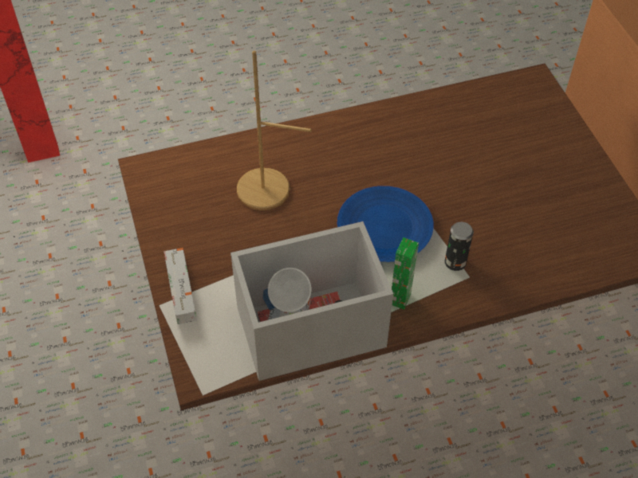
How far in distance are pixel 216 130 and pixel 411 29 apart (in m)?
0.996

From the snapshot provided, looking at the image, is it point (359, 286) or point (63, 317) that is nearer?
point (359, 286)

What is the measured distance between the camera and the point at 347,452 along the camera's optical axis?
2.796 metres

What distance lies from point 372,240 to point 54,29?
7.469 ft

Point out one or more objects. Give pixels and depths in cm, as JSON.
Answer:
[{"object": "plate", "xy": [388, 218], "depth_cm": 232.0}, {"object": "box", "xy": [403, 272], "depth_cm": 204.7}]

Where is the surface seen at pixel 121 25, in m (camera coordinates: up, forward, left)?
(0.920, 3.968, 0.848)

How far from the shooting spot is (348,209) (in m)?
2.324

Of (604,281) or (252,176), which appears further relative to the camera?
(252,176)

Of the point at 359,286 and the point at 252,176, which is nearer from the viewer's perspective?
the point at 359,286

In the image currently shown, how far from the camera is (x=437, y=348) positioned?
301.6cm

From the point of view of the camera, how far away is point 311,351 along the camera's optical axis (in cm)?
201.5

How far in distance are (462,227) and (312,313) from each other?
462mm

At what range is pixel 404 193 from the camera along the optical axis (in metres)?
2.352

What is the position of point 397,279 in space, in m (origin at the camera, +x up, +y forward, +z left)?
(-0.091, 2.078, -0.177)

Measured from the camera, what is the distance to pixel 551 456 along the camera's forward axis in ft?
9.160

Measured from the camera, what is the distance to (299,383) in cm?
293.6

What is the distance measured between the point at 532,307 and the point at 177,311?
82.7cm

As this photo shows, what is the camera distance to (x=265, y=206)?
7.641 feet
